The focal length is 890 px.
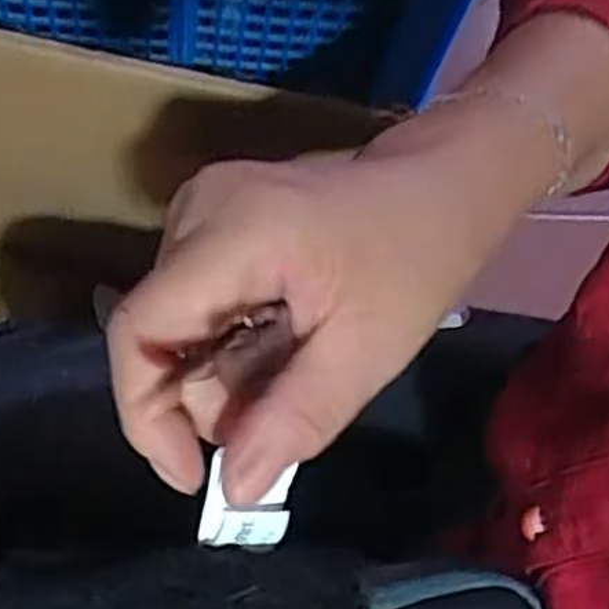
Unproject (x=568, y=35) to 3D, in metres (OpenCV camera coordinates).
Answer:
(0.082, -0.084, 0.311)

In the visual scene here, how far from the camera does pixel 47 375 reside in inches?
13.60

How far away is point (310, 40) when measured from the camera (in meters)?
0.682

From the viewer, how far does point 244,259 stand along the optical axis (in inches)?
7.87

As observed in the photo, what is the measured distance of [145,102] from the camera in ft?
1.928

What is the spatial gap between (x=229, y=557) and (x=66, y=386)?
14.3 centimetres

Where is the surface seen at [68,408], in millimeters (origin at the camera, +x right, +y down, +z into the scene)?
(-95, 42, 347)

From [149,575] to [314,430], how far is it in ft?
0.182

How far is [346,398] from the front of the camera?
0.214 m

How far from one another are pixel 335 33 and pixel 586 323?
424 millimetres

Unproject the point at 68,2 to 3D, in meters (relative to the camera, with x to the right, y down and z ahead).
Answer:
(-0.171, -0.214, 0.649)

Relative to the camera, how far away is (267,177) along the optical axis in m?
0.215

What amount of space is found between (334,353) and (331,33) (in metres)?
0.503

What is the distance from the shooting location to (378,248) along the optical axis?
0.735 ft

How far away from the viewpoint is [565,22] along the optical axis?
0.316m

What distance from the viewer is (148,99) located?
58.4 centimetres

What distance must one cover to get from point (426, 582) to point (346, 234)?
111 mm
